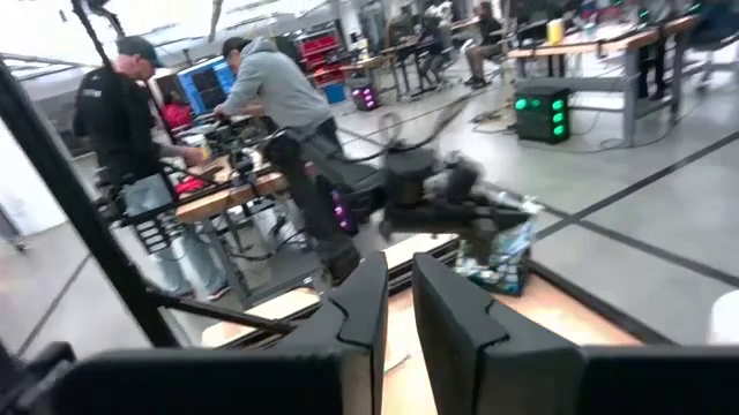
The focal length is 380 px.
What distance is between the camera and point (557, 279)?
745 millimetres

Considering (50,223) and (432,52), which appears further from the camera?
(432,52)

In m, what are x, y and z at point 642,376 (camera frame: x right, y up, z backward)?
(0.026, -0.016, -0.035)

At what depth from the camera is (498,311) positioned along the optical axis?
70mm

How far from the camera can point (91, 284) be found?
10.493ft

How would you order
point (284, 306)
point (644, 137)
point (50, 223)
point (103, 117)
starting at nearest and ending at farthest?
point (284, 306) < point (103, 117) < point (644, 137) < point (50, 223)

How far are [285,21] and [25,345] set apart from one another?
181.17 inches

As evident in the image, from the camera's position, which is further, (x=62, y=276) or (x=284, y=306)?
(x=62, y=276)

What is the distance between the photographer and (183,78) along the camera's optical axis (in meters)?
3.070

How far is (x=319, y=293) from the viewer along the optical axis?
906mm

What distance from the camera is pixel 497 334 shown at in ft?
0.203

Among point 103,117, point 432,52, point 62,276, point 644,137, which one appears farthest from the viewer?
point 432,52

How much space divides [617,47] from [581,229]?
1551 mm

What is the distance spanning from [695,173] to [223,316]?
302.5 cm

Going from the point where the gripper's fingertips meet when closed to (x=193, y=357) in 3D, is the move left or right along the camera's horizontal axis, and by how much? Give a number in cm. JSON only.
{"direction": "left", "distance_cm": 2.7}

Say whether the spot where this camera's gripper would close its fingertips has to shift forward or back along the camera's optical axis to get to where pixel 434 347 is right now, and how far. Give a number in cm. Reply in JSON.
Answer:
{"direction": "back", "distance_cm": 2.4}

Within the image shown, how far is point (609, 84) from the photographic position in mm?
3025

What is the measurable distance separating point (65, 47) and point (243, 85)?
3825mm

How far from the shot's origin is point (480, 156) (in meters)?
3.677

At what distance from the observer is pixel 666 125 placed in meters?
3.200

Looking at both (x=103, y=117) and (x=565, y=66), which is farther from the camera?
(x=565, y=66)

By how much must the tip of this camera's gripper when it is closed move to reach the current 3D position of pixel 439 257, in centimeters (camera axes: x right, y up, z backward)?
(16.4, -11.2, -80.9)

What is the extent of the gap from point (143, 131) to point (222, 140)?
434mm

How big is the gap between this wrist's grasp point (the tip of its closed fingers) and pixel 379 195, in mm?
438

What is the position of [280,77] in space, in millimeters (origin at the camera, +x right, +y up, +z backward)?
(-487, 701, -2077)

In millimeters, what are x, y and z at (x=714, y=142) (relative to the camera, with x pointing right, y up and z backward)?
(2547, 454, -2744)

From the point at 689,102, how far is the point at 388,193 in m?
4.321
